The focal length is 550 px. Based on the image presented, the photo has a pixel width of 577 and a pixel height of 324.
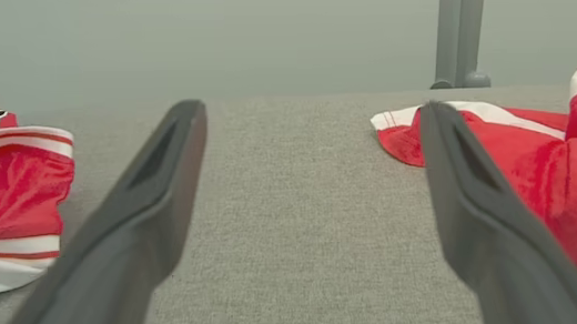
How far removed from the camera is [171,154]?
92 millimetres

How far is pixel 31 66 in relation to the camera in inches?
32.12

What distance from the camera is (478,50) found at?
80.5cm

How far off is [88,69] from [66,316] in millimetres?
816

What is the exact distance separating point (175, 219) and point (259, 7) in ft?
2.343

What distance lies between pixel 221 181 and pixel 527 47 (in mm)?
610

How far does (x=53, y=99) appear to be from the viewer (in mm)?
843

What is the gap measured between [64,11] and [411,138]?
595 millimetres

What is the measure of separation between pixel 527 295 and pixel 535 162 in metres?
0.280

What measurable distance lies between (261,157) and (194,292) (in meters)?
0.134

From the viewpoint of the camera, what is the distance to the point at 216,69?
0.816 m

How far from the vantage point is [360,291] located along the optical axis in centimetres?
29.5

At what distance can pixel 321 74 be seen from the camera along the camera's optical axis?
2.686 ft

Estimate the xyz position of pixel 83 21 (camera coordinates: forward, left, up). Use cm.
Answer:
(77.7, 29.8, 20.5)

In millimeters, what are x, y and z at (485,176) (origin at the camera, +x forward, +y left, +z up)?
(88, -32, -2)

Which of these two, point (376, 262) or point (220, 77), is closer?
point (376, 262)

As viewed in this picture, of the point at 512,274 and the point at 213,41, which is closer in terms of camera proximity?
the point at 512,274

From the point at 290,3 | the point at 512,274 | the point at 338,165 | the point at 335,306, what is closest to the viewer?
the point at 512,274

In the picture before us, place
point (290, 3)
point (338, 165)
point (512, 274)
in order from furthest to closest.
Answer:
point (290, 3)
point (338, 165)
point (512, 274)

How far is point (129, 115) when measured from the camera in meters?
0.486

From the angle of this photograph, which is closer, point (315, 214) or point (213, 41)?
point (315, 214)

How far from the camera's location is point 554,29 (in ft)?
2.565

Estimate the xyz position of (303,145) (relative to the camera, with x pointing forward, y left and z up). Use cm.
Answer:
(41.9, -1.2, 1.3)
